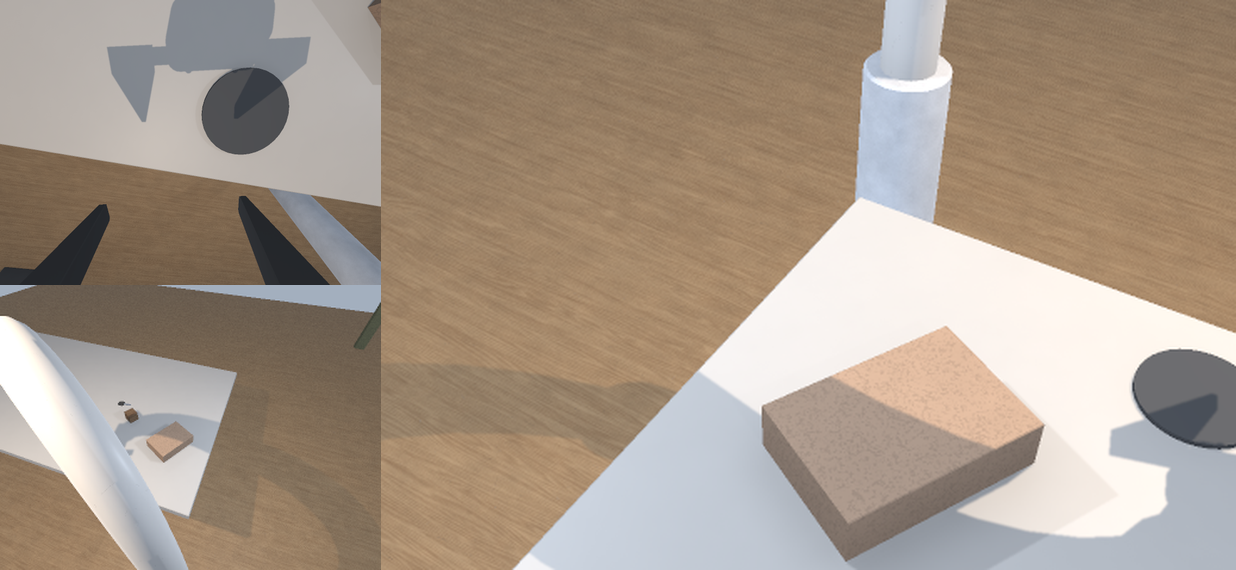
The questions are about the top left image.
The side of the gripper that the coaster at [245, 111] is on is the right.
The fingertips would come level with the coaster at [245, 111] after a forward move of 9.3 cm.
